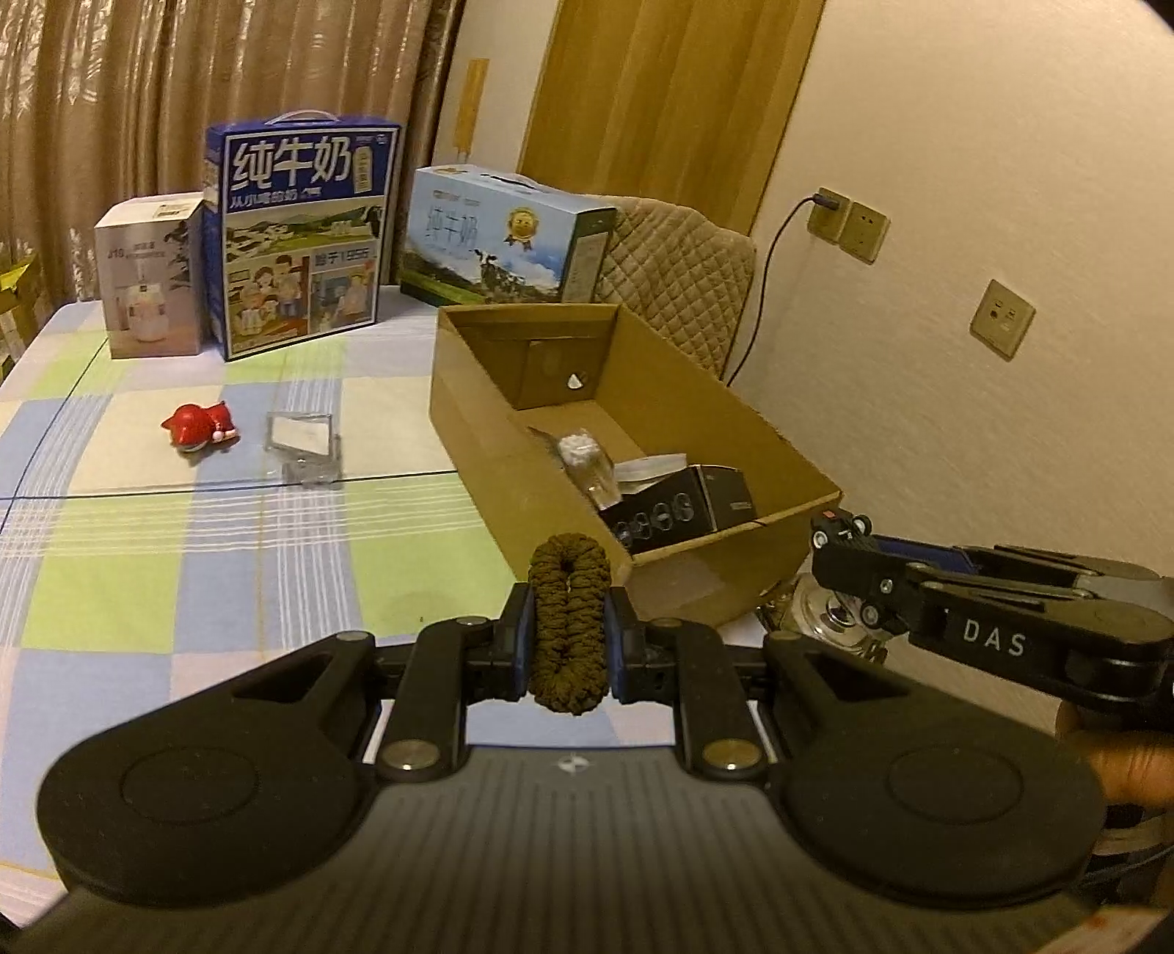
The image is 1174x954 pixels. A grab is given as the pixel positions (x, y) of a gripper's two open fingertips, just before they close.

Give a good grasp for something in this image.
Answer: [[259, 457], [345, 449]]

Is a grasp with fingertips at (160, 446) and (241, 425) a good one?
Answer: Yes

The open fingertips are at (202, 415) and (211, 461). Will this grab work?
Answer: Yes

